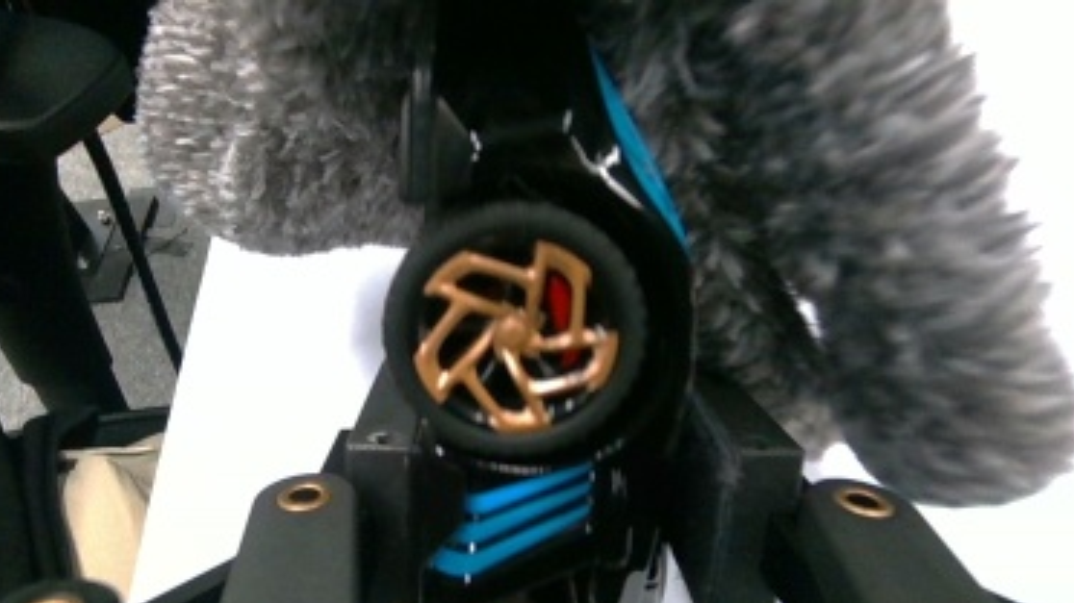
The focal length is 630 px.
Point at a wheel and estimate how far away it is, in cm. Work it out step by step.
Position in the image: (515, 307)
Endpoints: (385, 333), (645, 333)
Span in the image = 645 - 385 = 260 px
Real span ≈ 2.8 cm
Distance = focal length × real span / span in the image = 630 × 2.8 / 260 = 6.8 cm
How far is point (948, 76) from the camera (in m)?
0.065
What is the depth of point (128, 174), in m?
1.381
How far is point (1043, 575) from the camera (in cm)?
16.0
